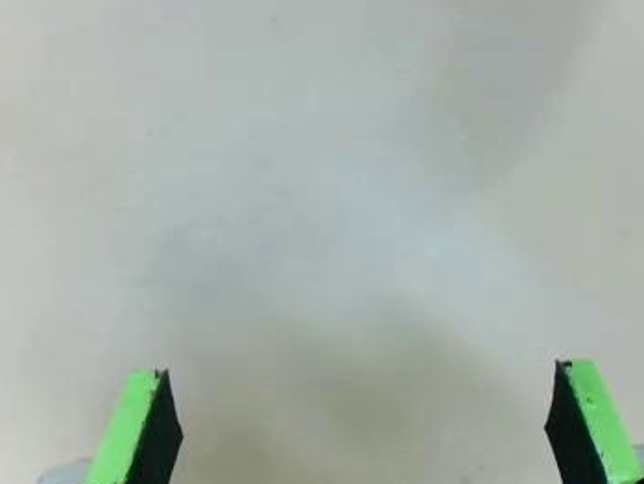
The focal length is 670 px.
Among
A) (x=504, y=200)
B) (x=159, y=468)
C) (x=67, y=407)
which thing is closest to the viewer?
(x=159, y=468)

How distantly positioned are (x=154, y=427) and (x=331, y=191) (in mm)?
147

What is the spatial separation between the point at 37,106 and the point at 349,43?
0.410 feet

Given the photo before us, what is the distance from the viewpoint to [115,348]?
242 millimetres

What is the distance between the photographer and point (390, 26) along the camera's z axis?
25.9 centimetres

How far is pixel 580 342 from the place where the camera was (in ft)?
0.862

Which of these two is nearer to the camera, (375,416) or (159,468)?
(159,468)

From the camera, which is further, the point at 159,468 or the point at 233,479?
the point at 233,479

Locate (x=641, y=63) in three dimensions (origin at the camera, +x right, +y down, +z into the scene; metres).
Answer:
(0.144, -0.079, 0.273)

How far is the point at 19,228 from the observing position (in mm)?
239

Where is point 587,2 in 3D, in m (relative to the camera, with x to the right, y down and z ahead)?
(0.118, -0.106, 0.271)

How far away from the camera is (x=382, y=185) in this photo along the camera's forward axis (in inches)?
10.07

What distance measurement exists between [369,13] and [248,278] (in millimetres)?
115

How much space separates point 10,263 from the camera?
0.238 m

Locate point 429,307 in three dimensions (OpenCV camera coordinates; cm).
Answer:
(4.1, 2.5, 25.6)

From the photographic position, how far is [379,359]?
25.3 centimetres

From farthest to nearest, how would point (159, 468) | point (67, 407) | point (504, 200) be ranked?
point (504, 200)
point (67, 407)
point (159, 468)

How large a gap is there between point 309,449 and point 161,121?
0.136 metres

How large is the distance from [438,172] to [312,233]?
0.179 ft

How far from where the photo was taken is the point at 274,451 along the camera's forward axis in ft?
0.809

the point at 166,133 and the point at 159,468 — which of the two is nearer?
the point at 159,468

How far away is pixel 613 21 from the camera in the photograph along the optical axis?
27.2 centimetres

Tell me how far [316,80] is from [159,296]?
10.1 centimetres
